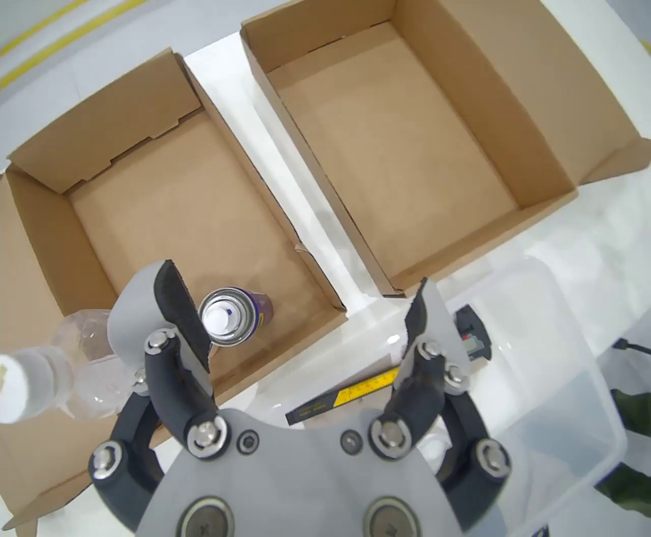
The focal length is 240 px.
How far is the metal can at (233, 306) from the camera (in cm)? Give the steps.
True size: about 4.1 cm
Edge pixels: (223, 287), (249, 337)
Size in the image = sqrt((249 - 223)^2 + (337 - 287)^2) = 56 px
Depth = focal length * true size / size in the image = 240 * 4.1 / 56 = 17.6 cm
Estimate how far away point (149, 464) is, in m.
0.071
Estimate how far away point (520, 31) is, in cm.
25.6
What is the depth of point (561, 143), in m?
0.225
